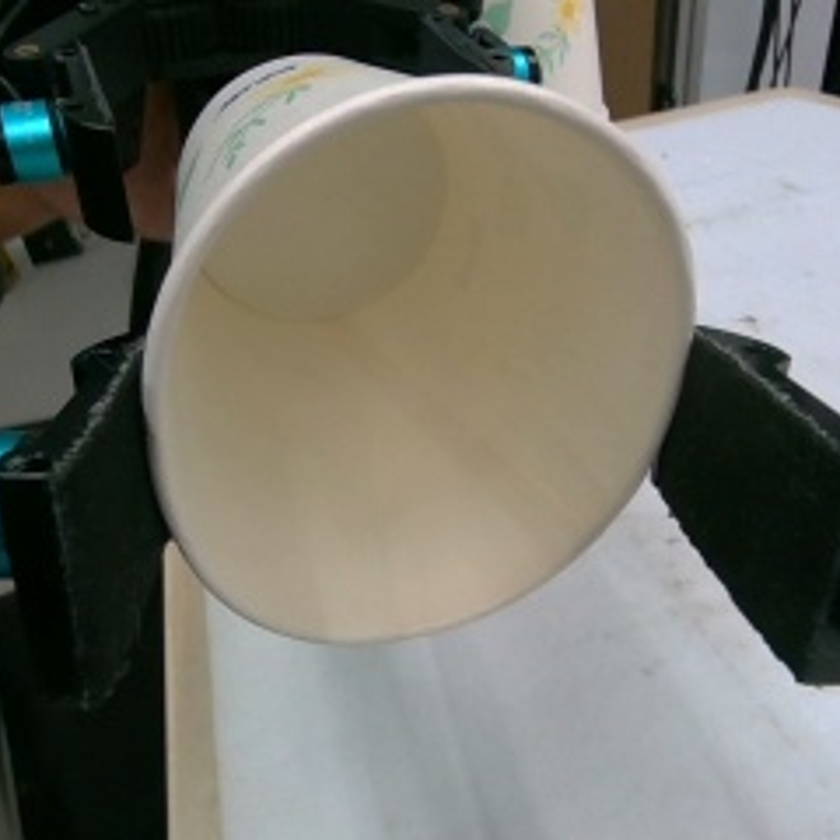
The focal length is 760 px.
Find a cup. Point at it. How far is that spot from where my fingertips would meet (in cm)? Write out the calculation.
Where the fingertips would meet: at (419, 477), depth ~ 11.2 cm
Cup: at (404, 351), depth ~ 14.8 cm
Forward = object depth - fingertip depth = 14.8 - 11.2 = 3.6 cm
Right of the fingertips ~ 0.0 cm
Down from the fingertips ~ -2.2 cm
Straight-line distance = sqrt(forward**2 + right**2 + down**2) = sqrt(3.6**2 + 0.0**2 + (-2.2)**2) = 4.2 cm
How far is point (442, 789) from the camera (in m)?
0.191
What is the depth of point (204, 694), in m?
0.227
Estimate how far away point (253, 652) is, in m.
0.237
